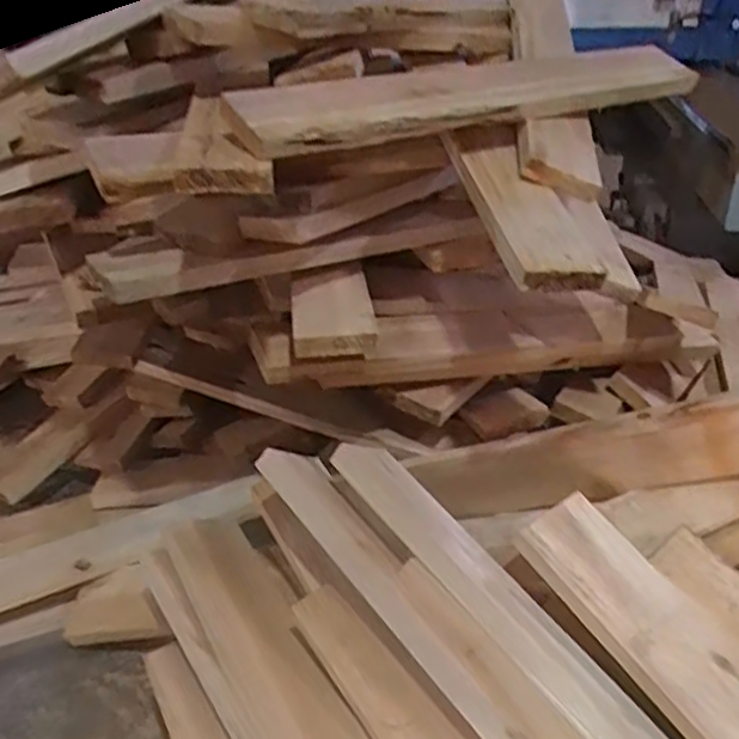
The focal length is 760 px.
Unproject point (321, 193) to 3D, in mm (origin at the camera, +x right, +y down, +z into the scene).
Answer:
(-41, -148, 641)

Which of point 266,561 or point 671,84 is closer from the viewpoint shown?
point 266,561

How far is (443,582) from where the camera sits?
1.804 feet

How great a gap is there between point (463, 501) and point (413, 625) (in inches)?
8.68

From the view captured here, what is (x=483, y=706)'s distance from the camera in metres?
0.492

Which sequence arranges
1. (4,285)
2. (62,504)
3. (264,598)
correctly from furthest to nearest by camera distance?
(4,285) > (62,504) > (264,598)

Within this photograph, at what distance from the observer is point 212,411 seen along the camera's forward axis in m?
0.915

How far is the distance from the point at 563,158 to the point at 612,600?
36.5 cm

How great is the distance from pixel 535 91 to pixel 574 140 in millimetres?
60

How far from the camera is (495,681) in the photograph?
1.650 ft

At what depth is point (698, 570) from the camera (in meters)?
0.589

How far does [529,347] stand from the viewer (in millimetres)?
794

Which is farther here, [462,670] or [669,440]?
[669,440]

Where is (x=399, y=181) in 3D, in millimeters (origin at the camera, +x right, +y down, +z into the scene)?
(29, -177, 717)

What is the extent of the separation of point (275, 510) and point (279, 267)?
211mm

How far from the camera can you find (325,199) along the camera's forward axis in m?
0.654

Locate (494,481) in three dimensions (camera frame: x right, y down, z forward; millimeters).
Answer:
(118, 106, 720)

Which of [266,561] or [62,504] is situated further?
[62,504]

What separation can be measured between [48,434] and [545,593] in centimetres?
64.5

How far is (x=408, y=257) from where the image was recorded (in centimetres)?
80.9

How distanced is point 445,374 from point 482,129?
0.773 ft

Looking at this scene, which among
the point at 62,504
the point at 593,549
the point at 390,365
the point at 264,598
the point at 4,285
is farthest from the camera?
the point at 4,285

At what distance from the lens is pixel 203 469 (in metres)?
0.865
